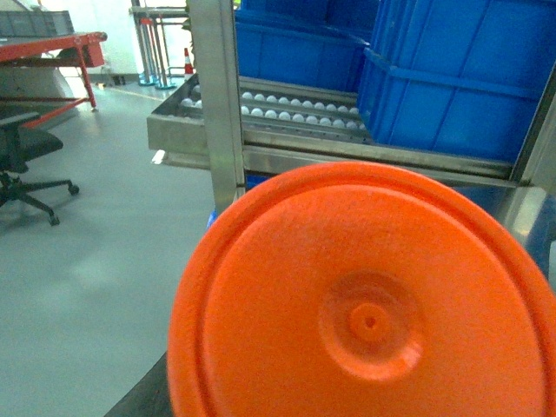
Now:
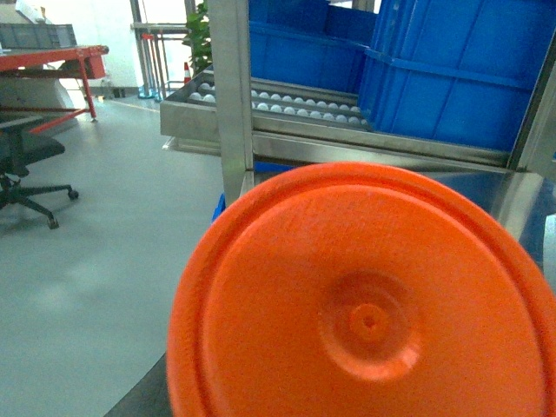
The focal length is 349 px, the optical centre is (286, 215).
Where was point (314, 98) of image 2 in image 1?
[311, 98]
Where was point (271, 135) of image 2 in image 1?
[263, 149]
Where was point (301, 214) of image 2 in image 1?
moved
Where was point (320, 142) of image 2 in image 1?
[314, 157]
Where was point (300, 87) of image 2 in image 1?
[297, 87]
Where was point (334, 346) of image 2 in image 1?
moved
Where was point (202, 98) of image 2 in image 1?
[194, 104]
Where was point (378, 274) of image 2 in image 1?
moved
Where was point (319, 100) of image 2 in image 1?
[316, 100]
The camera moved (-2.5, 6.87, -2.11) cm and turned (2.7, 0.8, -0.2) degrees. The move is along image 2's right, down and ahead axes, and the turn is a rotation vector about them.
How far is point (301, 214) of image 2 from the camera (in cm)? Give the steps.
Match in image 1: it moved, so can't triangulate
Estimated depth ≈ 8.3 cm
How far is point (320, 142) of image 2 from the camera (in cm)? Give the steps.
Match in image 1: (314, 157)
Lens distortion: small
With the camera's turn undone = (314, 157) rotated by (-2.7, -0.8, 0.2) degrees = (309, 174)
Shift in y = 174 - 142 = 32 px
Pixels from centre = 174 - 215 = -41 px
Depth = (focal length * move down - pixels from centre * move ahead) / shift = (349 * 6.87 - (-41) * (-2.11)) / 32 = (2397.63 - 86.51) / 32 = 2311.12 / 32 = 72.2 cm
